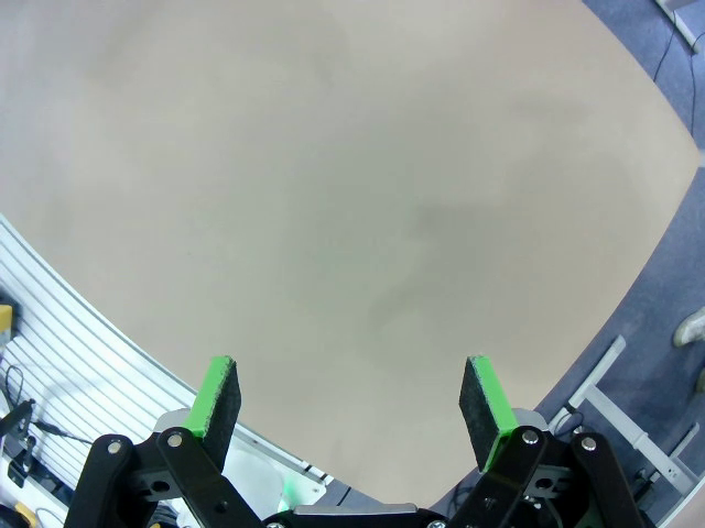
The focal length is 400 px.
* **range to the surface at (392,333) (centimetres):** 39
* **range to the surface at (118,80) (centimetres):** 33
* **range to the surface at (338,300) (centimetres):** 38
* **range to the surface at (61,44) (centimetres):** 32
